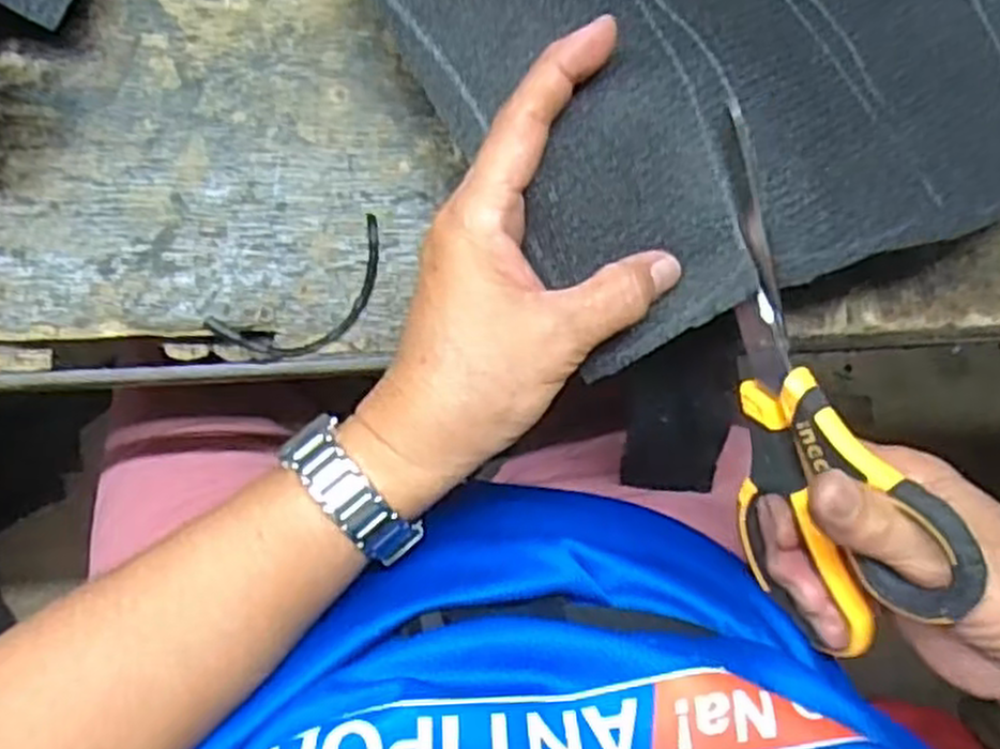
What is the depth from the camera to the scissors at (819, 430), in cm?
31.0
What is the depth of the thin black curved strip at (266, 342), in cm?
35.6
